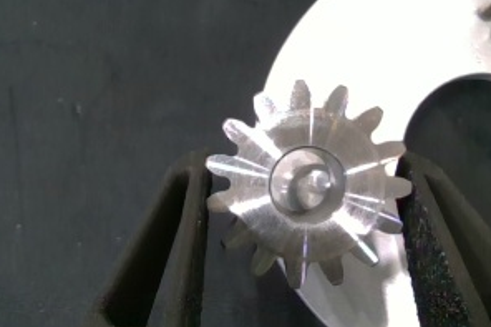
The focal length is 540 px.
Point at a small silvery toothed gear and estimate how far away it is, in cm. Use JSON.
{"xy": [311, 195], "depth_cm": 10.8}
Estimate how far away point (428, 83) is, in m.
0.16
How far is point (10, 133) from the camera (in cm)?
16.9
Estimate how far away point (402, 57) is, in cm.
16.2
